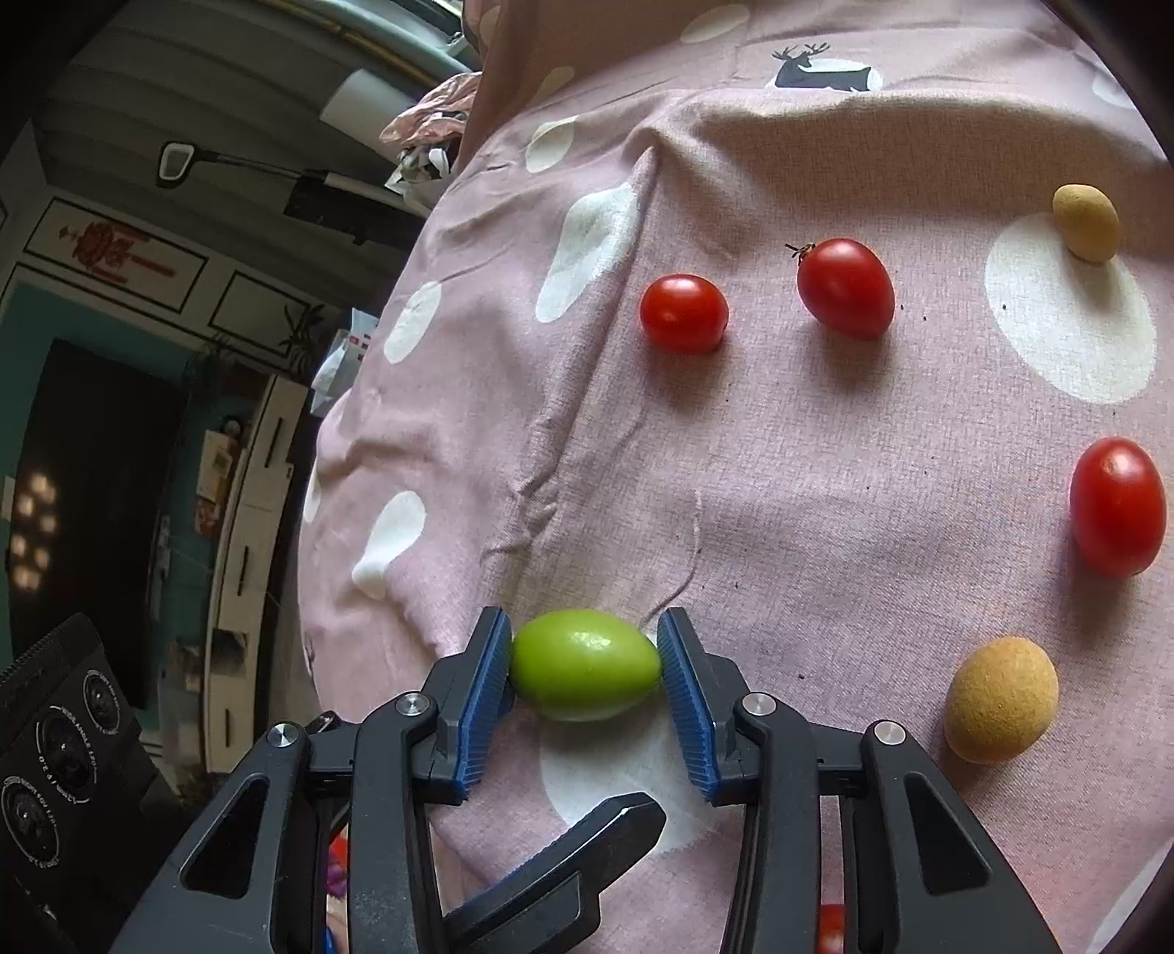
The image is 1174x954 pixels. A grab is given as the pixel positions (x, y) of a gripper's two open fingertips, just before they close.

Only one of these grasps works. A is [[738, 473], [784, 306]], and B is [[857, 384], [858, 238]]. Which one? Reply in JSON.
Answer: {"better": "B", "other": "finger_hits_object"}

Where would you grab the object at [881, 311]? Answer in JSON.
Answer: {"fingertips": [[778, 316], [917, 288]]}

